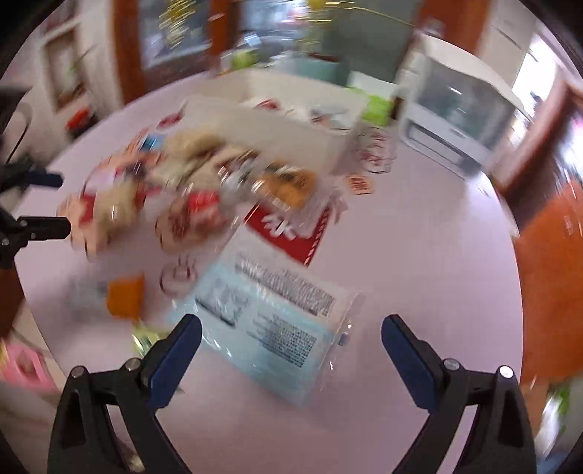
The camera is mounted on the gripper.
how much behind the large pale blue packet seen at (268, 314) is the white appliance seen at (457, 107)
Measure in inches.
6.2 inches

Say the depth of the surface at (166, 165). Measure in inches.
11.7 inches

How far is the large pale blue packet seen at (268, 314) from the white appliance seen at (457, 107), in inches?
21.8 inches

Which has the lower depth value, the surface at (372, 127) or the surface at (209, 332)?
The surface at (209, 332)

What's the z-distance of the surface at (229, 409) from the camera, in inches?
6.0 inches

